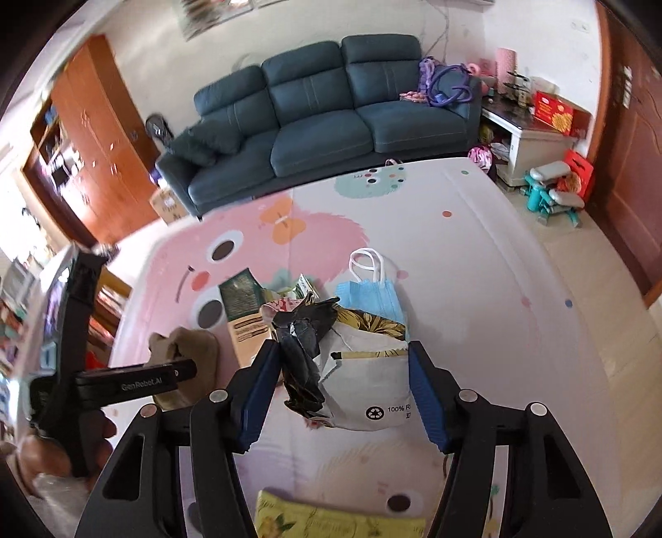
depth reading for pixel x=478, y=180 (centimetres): 35
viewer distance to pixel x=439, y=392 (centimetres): 7
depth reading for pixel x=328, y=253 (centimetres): 31
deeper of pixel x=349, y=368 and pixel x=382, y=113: pixel x=382, y=113
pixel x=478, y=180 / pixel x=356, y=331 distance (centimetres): 37
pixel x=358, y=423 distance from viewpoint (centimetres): 11
